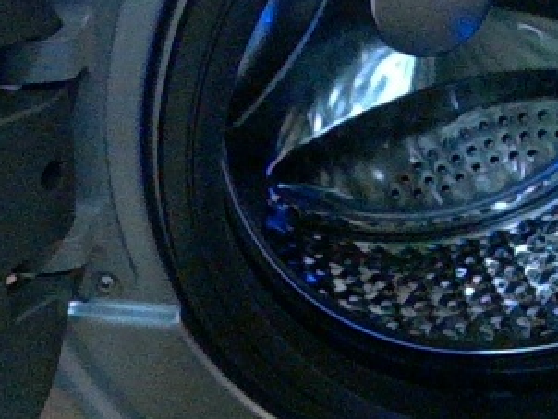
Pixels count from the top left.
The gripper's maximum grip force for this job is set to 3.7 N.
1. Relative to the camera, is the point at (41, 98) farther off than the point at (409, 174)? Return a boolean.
false
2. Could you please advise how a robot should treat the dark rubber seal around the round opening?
Please touch it only gently and avoid pulling or snagging it, so that the rubber isn't torn or dislodged.
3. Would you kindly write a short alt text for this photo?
Close-up view into the open front of a washing machine, showing its shiny perforated metal drum.
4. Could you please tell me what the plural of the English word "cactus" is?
The plural of "cactus" is "cacti", although "cactuses" is also accepted.
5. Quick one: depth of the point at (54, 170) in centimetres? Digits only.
29.3
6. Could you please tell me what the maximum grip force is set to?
The maximum grip force is set to 3.7 N.
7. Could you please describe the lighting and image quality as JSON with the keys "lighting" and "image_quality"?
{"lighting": "dim, with bluish highlights", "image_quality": "grainy and slightly soft"}
